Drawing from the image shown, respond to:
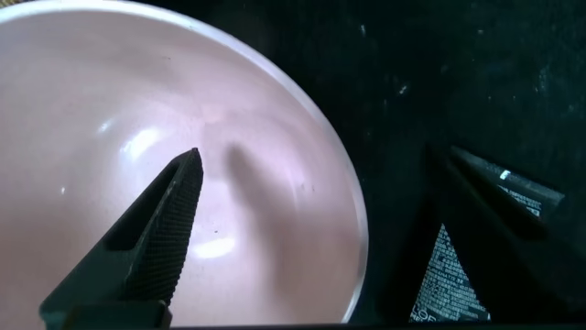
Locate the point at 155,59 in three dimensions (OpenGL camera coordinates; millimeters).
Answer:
(-43, 34, -95)

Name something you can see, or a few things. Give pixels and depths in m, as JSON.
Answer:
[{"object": "black tube", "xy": [449, 289], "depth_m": 0.149}, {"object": "pink bowl", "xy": [82, 128], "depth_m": 0.124}]

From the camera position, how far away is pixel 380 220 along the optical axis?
0.165m

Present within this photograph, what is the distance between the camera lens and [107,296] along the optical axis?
0.205ft

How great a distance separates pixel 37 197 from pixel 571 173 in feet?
0.879

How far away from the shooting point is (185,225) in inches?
3.95

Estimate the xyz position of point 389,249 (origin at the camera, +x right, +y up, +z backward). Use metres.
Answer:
(0.060, -0.050, -0.172)

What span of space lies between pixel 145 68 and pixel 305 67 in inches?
2.67

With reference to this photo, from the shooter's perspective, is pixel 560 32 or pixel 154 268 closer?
pixel 154 268

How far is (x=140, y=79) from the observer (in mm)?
111

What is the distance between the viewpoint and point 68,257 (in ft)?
0.449

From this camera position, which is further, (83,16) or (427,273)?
(427,273)

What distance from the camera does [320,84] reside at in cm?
13.9

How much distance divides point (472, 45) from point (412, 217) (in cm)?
9.2

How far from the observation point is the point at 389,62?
0.454 feet

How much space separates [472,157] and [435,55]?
0.058m

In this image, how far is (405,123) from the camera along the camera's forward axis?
0.148 metres
